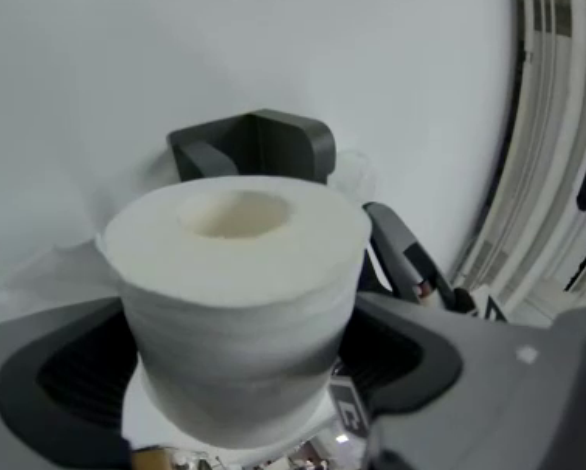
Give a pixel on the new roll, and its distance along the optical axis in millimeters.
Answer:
[234,304], 52 millimeters

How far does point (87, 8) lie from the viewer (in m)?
0.072

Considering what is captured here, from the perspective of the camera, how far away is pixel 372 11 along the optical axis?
19.6 cm

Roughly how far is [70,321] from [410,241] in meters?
0.218

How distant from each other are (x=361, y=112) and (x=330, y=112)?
5.2 centimetres

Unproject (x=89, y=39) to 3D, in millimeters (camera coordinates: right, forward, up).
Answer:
(-138, 86, 135)

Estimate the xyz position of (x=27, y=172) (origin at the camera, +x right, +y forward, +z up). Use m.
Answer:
(-0.210, 0.107, 0.040)

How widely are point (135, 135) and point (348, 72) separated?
0.230 meters

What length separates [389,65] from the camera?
25.2 centimetres

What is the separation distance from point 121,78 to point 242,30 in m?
0.108

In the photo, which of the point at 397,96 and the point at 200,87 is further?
the point at 397,96

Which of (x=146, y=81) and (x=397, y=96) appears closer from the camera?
(x=146, y=81)

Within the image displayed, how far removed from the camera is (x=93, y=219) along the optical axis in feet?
0.530

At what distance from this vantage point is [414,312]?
82 mm

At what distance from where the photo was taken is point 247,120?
192 mm

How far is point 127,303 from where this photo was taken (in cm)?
5.9

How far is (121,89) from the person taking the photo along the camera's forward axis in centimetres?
12.1

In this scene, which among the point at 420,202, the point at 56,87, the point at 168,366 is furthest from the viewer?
the point at 420,202
